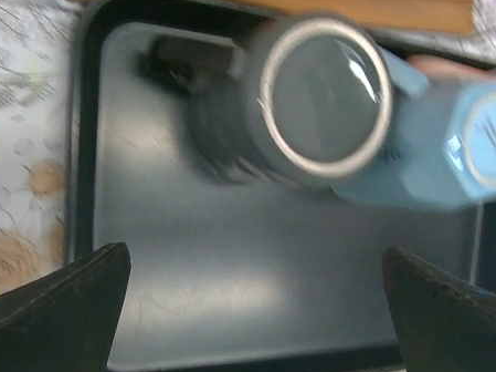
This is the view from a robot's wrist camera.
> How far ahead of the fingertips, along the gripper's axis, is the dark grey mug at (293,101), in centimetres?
about 8.2 centimetres
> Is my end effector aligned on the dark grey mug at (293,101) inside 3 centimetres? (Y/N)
Y
